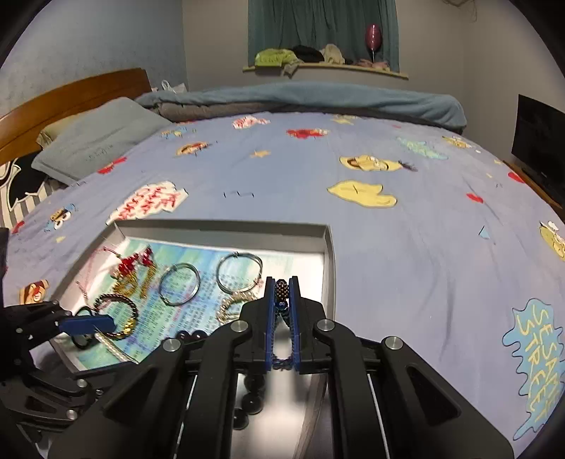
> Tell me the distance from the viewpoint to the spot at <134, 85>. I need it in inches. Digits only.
42.0
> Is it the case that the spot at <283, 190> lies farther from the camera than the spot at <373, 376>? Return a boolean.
true
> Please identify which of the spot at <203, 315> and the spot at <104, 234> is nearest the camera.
spot at <203, 315>
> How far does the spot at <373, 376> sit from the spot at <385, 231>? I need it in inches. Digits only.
7.5
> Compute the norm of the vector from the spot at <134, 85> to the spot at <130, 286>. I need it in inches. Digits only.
67.4
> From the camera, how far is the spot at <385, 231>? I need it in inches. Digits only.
8.8
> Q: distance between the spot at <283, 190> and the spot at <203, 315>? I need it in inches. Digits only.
8.4
